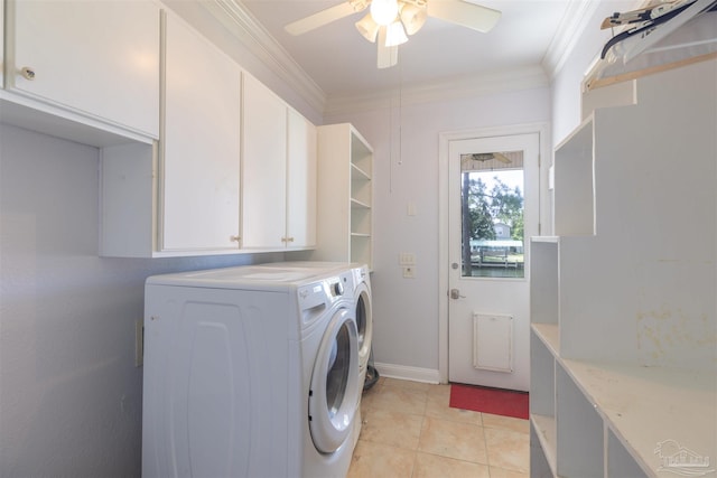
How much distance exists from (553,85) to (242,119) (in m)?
2.29

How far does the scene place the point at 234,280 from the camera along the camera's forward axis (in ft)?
3.61

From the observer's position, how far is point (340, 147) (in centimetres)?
222

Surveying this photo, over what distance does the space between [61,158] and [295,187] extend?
110 centimetres

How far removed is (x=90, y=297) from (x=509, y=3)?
2.52m

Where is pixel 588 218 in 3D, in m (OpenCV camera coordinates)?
(0.83, -0.07, 1.06)

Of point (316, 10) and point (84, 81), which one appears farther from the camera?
point (316, 10)

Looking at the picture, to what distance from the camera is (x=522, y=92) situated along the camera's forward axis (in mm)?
2412

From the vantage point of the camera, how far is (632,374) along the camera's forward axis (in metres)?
0.70

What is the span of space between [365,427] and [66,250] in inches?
74.5

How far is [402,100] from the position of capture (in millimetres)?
2684

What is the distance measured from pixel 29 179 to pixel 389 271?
228 centimetres

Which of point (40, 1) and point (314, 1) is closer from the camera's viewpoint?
point (40, 1)

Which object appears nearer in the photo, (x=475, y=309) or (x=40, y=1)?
(x=40, y=1)

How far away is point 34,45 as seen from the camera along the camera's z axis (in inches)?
28.4

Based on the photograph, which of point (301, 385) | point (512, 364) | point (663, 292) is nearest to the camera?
point (663, 292)

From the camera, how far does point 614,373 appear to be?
27.7 inches

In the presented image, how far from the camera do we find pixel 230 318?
106 centimetres

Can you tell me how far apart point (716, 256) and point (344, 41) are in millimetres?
2131

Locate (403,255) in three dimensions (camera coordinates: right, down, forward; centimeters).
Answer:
(41, 15, 269)

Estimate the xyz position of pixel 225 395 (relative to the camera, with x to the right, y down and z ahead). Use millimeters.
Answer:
(-480, 567, 1067)

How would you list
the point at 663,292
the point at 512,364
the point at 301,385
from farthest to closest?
the point at 512,364, the point at 301,385, the point at 663,292
